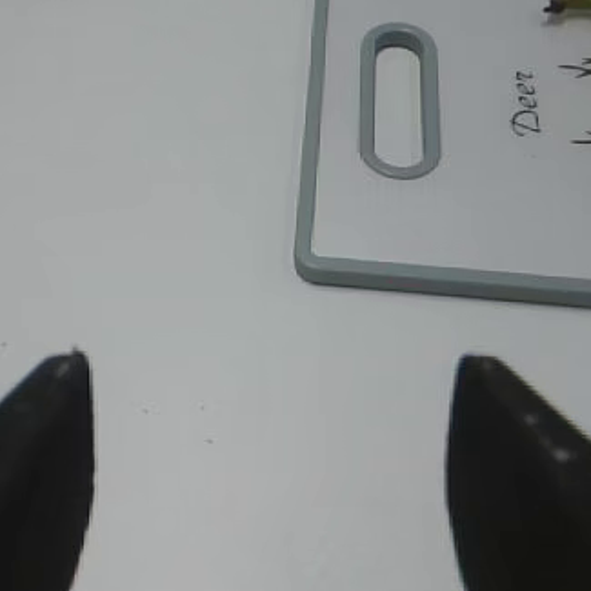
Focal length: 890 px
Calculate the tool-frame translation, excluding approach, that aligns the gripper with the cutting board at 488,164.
11.1 cm right, 7.1 cm down

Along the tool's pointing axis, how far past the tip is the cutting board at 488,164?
31.2 cm

